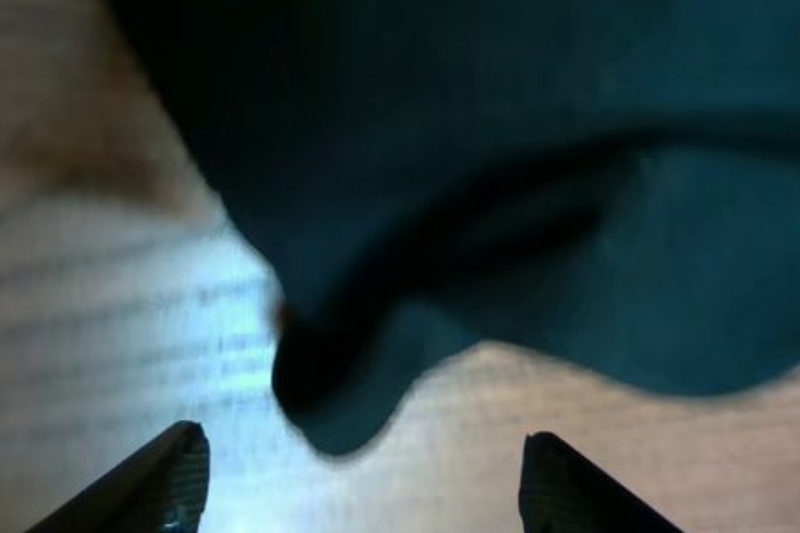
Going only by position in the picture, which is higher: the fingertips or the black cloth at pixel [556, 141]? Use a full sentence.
The black cloth at pixel [556, 141] is higher in the picture.
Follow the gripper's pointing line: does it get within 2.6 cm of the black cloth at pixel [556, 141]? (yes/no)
no
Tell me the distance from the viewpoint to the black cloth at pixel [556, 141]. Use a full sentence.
The estimated depth of the black cloth at pixel [556, 141] from the camera is 13.2 cm.
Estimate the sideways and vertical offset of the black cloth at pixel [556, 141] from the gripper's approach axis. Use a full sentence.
The alignment correction needed for the black cloth at pixel [556, 141] in the end effector's frame is 4.4 cm to the right and 3.7 cm up.
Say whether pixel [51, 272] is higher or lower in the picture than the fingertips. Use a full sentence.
In the picture, pixel [51, 272] appears higher than the fingertips.
